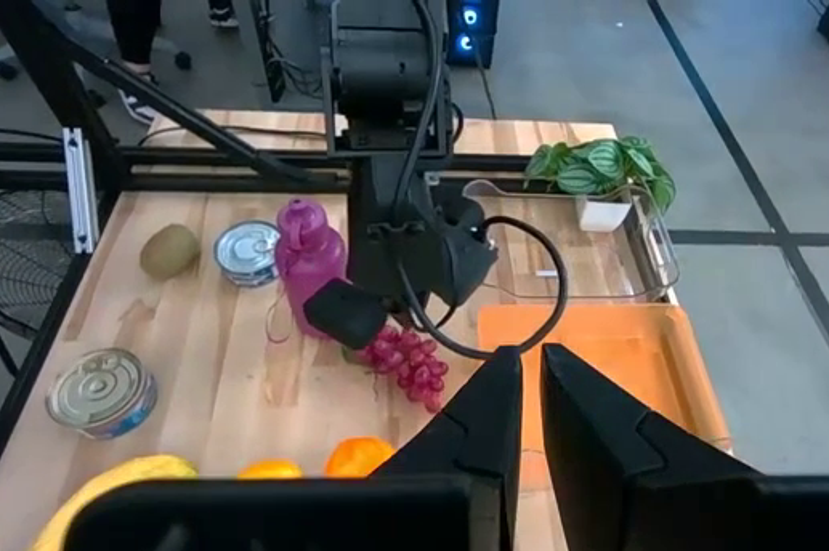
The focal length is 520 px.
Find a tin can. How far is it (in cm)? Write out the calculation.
Position in the image: (100, 401)
Edges: (74, 366), (132, 428)
Apparent size = √((132 - 74)² + (428 - 366)²) = 85 px
Physical size ≈ 8.7 cm
Depth = focal length · physical size / apparent size = 520 · 8.7 / 85 = 53.2 cm
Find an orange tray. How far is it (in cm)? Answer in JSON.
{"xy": [634, 341], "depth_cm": 67.0}
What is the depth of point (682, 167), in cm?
221.5
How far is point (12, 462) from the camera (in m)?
0.505
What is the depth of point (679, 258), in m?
1.897
